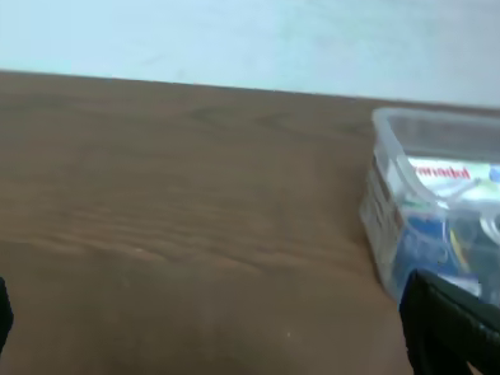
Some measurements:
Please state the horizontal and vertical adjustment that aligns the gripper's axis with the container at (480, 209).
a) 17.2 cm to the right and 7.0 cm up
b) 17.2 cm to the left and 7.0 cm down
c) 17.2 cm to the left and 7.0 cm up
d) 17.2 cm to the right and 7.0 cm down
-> d
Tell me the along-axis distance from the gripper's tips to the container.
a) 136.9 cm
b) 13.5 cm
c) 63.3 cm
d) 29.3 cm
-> b
